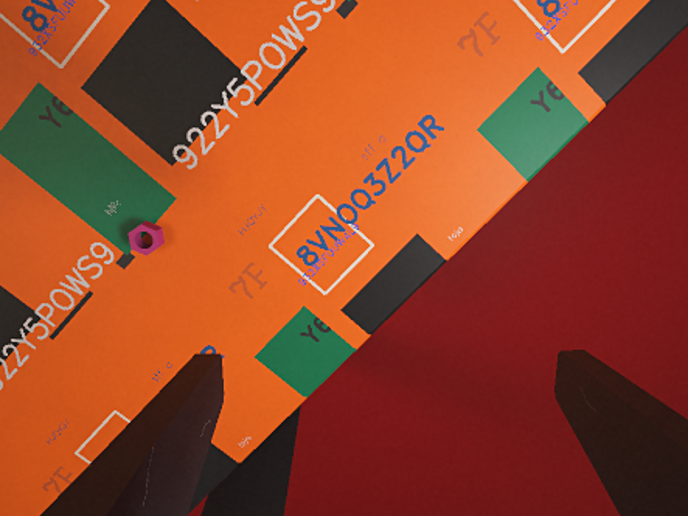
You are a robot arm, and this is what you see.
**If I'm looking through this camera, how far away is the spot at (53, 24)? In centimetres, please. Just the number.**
20.5

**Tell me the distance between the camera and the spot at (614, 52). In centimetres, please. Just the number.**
20.5

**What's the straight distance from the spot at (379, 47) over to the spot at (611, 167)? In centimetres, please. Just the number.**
89.9

